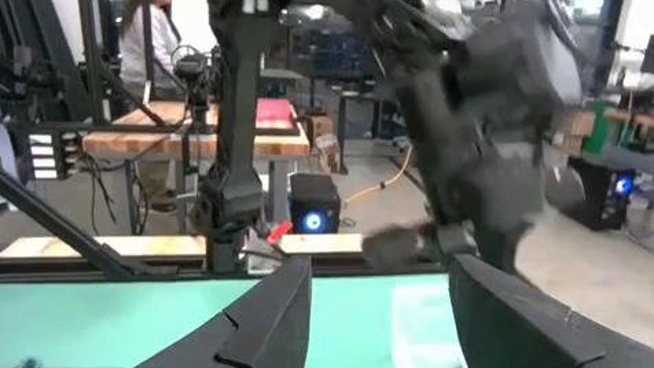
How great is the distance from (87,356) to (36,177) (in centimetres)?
138.5

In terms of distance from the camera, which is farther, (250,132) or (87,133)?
(87,133)

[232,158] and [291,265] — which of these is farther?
[232,158]

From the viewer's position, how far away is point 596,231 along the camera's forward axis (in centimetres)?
293.9

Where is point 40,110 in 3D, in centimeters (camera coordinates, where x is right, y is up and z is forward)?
(-103.3, 26.4, 165.2)

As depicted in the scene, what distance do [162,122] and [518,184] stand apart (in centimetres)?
156.5

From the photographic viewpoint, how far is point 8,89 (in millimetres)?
1537

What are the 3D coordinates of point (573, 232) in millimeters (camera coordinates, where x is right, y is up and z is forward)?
(1668, -329, 2898)

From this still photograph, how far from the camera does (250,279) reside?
62.9cm

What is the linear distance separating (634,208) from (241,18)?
3.600m

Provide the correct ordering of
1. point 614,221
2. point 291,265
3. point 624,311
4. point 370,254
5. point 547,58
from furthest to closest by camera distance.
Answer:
1. point 614,221
2. point 624,311
3. point 370,254
4. point 547,58
5. point 291,265

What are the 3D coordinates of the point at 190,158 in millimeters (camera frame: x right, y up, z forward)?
(-468, 86, 1555)

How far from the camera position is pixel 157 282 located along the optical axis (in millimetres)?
612

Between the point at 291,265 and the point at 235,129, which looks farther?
the point at 235,129

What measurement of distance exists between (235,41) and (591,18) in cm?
524.0

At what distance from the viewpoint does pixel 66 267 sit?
2.090ft

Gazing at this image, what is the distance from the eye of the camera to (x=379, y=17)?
0.358 metres

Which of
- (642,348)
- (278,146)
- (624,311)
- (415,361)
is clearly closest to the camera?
(642,348)

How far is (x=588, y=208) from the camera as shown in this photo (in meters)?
3.058

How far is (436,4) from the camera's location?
0.324m

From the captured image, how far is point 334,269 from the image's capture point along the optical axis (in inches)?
26.02

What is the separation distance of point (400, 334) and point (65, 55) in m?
4.057

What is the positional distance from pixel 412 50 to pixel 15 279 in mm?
592
